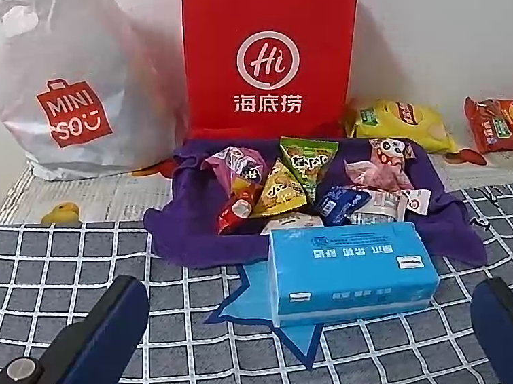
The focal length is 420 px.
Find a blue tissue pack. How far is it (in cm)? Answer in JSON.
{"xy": [325, 274], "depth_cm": 37.2}
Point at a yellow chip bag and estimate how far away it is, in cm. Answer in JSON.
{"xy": [420, 124], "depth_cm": 67.7}
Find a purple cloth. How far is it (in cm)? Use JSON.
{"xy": [182, 231], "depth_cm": 42.8}
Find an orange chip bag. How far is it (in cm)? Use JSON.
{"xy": [499, 124], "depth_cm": 70.7}
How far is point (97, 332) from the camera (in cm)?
8.1
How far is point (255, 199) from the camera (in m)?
0.477
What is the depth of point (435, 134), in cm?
67.2
